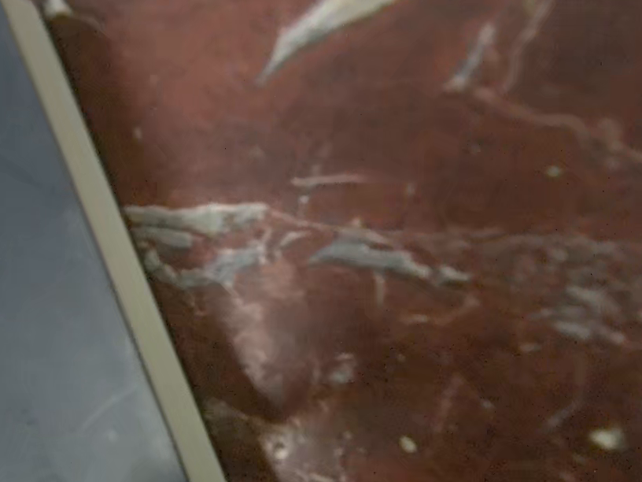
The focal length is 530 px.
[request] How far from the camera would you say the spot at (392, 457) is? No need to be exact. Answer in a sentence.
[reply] The spot at (392, 457) appears at a camera distance of 8 cm.
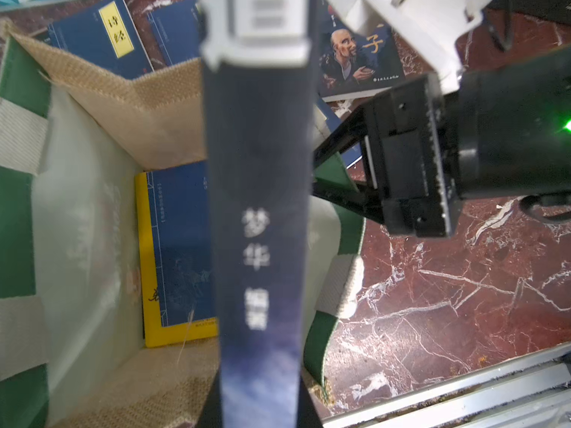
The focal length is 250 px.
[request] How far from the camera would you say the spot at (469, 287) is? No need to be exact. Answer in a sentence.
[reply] The spot at (469, 287) appears at a camera distance of 41 cm.
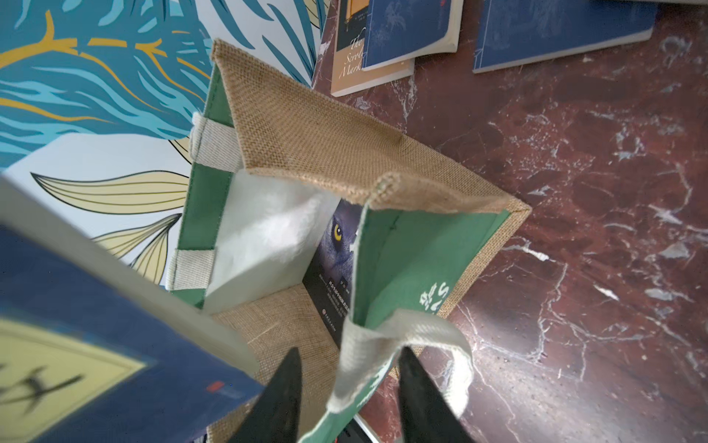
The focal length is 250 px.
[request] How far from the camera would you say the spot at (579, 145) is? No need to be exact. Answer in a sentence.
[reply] The spot at (579, 145) appears at a camera distance of 22 cm.
